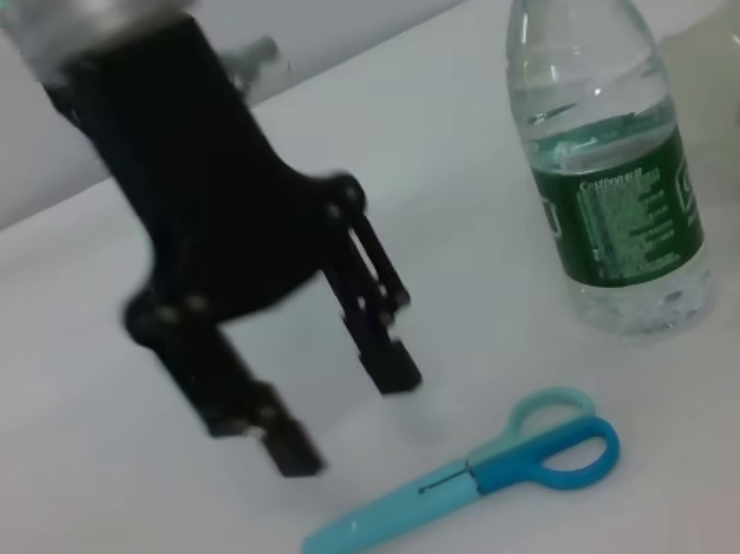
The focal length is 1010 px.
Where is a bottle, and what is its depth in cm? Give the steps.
Pixel: (590, 86)
Endpoints: (520, 131), (670, 96)
Apparent size = √((670 − 520)² + (131 − 96)²) = 154 px
Real size ≈ 5.7 cm
Distance = focal length × real size / apparent size = 1010 × 5.7 / 154 = 37.4 cm
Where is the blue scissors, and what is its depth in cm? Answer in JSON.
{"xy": [511, 459], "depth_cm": 37.6}
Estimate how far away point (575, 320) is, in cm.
45.1
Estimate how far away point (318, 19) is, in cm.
91.0
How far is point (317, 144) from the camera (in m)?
0.755
